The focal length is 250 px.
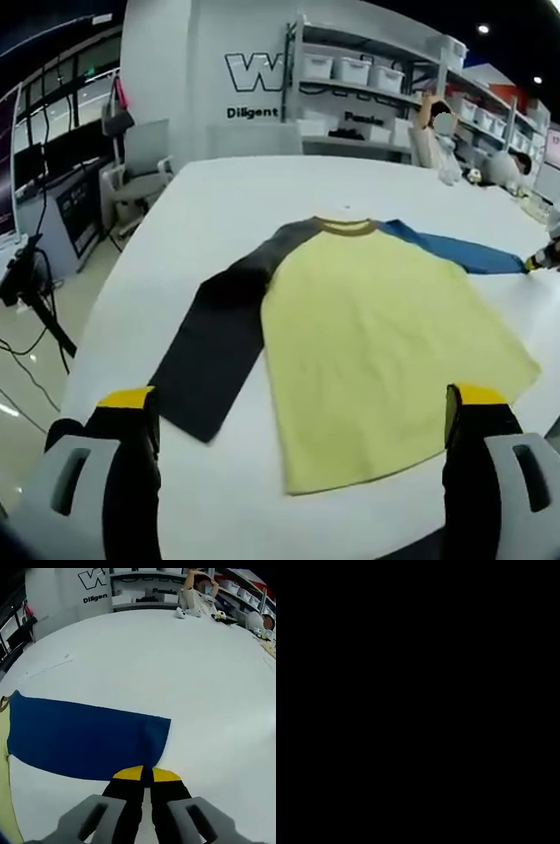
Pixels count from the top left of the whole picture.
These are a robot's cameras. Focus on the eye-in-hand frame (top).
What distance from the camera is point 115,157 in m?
1.769

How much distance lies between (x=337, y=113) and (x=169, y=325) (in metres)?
2.872

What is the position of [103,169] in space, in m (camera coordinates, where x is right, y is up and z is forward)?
(-1.555, 0.943, 1.586)

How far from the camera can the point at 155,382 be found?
0.218 meters

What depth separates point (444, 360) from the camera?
233mm

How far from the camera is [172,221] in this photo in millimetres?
498

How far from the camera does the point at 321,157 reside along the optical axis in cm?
99.9

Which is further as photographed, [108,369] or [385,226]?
[385,226]

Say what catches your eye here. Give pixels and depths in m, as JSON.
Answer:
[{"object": "grey chair", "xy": [140, 169], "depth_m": 1.782}, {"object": "white table", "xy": [210, 210], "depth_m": 0.532}]

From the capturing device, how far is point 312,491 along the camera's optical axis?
0.145 m

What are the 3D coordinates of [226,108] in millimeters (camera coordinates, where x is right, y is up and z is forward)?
(-594, 1772, 2073)

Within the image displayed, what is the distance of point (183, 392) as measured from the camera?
0.213m

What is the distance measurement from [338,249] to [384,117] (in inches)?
116.37

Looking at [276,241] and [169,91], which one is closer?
[276,241]

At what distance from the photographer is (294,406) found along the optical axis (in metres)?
0.208

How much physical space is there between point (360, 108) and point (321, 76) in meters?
0.930

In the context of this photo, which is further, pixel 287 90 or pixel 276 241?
pixel 287 90

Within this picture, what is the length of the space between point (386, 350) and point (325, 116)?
244.9 centimetres
